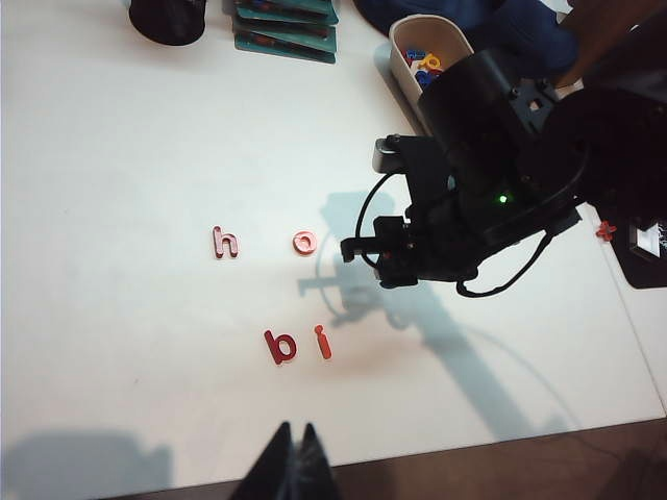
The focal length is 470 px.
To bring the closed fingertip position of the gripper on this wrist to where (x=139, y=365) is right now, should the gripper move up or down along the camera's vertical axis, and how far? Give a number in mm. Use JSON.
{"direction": "down", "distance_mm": 56}

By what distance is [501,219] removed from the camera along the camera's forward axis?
28.9cm

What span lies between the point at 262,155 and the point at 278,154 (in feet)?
0.063

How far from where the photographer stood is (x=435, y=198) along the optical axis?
361mm

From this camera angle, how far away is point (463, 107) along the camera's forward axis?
282mm

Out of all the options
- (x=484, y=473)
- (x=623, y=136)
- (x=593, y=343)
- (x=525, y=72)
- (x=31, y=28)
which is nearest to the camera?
(x=623, y=136)

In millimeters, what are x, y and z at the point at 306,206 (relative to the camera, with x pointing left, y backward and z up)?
(39, -515, 49)

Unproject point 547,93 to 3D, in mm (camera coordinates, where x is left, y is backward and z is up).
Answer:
(-123, -285, 95)

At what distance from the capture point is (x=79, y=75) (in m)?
0.495

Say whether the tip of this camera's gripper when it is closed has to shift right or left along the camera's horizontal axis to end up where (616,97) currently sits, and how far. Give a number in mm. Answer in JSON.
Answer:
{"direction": "right", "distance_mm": 130}

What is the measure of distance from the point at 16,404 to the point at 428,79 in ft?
1.895

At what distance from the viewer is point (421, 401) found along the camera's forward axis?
0.459m

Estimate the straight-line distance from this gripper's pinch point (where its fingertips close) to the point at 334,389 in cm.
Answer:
35.3

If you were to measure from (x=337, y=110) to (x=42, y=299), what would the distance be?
380 millimetres

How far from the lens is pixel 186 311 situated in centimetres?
42.4

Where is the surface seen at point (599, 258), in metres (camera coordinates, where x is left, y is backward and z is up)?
(-0.340, -0.629, -0.010)

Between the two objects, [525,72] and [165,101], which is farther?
[525,72]

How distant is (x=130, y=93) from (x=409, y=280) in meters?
0.361

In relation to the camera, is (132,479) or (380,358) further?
(380,358)

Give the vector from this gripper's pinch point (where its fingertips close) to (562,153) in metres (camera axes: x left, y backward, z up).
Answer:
(-0.118, -0.141, 0.086)

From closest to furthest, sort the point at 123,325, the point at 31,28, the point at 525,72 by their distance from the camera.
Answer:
the point at 123,325
the point at 31,28
the point at 525,72

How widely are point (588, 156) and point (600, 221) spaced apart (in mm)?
499

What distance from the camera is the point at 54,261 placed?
0.407 meters

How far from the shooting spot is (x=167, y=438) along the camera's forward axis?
37.7 centimetres

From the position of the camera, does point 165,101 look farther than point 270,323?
Yes

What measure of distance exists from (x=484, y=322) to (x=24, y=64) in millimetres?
551

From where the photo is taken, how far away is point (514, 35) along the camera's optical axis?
638mm
